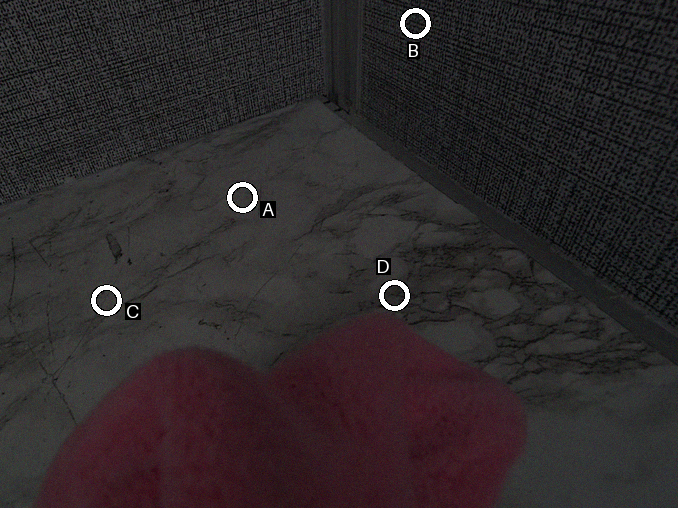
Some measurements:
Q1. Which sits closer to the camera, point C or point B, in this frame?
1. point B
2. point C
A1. 2

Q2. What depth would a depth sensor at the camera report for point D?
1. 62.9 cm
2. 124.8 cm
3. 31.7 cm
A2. 3

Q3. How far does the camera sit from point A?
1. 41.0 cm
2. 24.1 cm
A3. 1

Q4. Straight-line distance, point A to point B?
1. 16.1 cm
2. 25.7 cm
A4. 2

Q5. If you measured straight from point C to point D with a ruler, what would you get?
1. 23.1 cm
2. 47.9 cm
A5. 1

